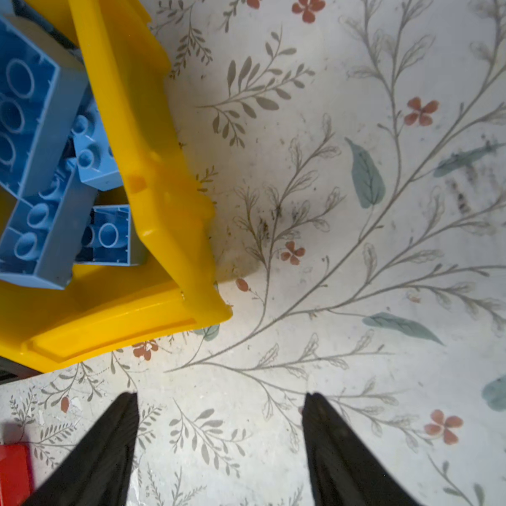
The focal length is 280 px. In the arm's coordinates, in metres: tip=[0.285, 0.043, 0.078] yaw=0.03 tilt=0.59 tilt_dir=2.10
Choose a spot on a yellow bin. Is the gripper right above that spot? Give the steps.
Yellow bin: pixel (119, 306)
Spot straight below the gripper: (262, 349)
Offset right in the image ≈ -0.061 m
Offset up in the image ≈ 0.026 m
Image right, in the arm's axes = (cos(yaw), sin(yaw)) = (cos(0.03), sin(0.03)) = (1.000, 0.030)
Image up, in the arm's axes = (-sin(yaw), cos(yaw)) = (-0.030, 1.000)
Move = offset right × image right + offset up × image up = -0.061 × (1.000, 0.030) + 0.026 × (-0.030, 1.000) = (-0.062, 0.024) m
New position = tip + move = (0.285, 0.043) + (-0.062, 0.024) = (0.223, 0.067) m
Distance to move = √((-0.062)² + 0.024²) = 0.066 m
Lined up (within 0.02 m)? 0.066 ≥ 0.02, so no
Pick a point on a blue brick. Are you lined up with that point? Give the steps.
Blue brick: pixel (34, 81)
Spot straight below the gripper: (262, 349)
Offset right in the image ≈ -0.085 m
Offset up in the image ≈ 0.119 m
Image right, in the arm's axes = (cos(yaw), sin(yaw)) = (cos(0.03), sin(0.03)) = (1.000, 0.030)
Image up, in the arm's axes = (-sin(yaw), cos(yaw)) = (-0.030, 1.000)
Move = offset right × image right + offset up × image up = -0.085 × (1.000, 0.030) + 0.119 × (-0.030, 1.000) = (-0.089, 0.116) m
New position = tip + move = (0.285, 0.043) + (-0.089, 0.116) = (0.196, 0.159) m
Distance to move = √((-0.089)² + 0.116²) = 0.146 m
Lined up (within 0.02 m)? 0.146 ≥ 0.02, so no
